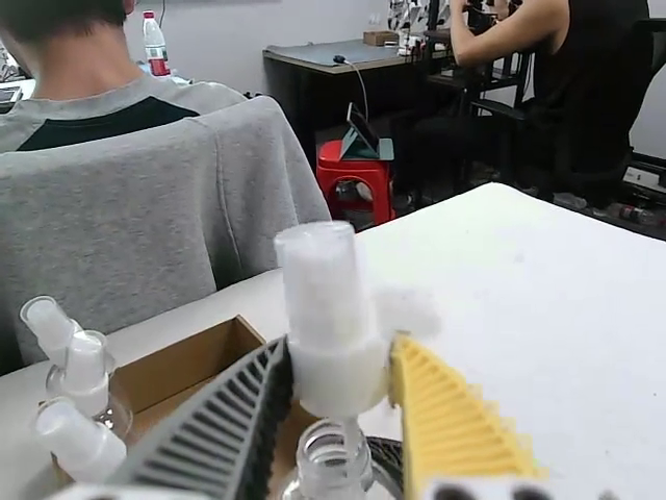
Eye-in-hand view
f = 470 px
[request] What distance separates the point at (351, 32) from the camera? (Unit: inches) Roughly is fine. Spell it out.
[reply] Ninety-one inches.
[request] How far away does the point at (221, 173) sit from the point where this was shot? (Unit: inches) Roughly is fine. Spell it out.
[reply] Twenty inches.
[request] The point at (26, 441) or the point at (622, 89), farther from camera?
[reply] The point at (622, 89).
